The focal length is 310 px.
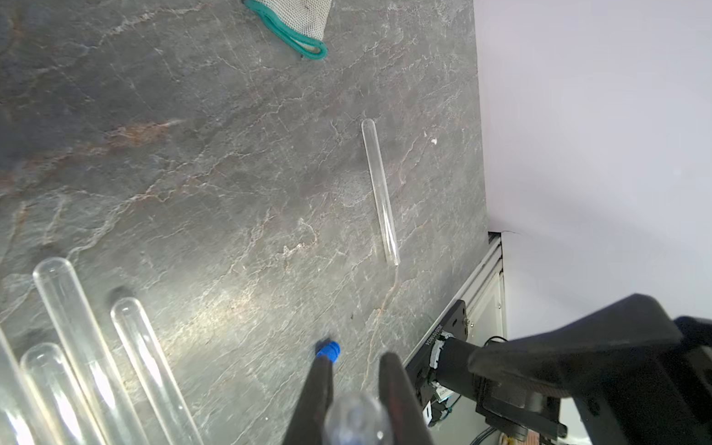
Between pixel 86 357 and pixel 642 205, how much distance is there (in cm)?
69.9

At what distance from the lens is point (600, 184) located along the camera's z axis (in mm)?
529

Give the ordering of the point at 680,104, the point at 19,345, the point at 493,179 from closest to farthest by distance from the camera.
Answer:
the point at 19,345, the point at 680,104, the point at 493,179

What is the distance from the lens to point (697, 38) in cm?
40.3

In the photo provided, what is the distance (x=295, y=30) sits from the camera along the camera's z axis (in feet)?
0.72

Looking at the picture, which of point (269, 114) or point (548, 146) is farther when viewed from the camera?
point (548, 146)

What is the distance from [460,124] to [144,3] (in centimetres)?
42.5

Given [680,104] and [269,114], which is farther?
[680,104]

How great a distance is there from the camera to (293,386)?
0.26 metres

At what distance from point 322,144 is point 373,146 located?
0.07m

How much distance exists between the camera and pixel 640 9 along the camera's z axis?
41.9 centimetres

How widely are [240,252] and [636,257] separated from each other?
652mm

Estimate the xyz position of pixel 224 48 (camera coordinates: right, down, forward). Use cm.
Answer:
(-8.6, -10.6, 19.2)

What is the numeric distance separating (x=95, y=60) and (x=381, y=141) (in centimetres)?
23.9

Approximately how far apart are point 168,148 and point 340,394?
0.532ft

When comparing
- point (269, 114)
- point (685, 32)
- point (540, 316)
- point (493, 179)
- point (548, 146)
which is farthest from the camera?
point (540, 316)

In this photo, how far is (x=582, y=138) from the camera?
514 millimetres

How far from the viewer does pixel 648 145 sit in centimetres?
47.4

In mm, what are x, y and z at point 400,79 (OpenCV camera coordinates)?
(51, -154, 346)

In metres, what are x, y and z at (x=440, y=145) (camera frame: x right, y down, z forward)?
(0.119, -0.103, 0.433)

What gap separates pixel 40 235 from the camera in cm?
13.7

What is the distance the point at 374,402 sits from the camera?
7.3 centimetres

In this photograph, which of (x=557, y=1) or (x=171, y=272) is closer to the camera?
(x=171, y=272)
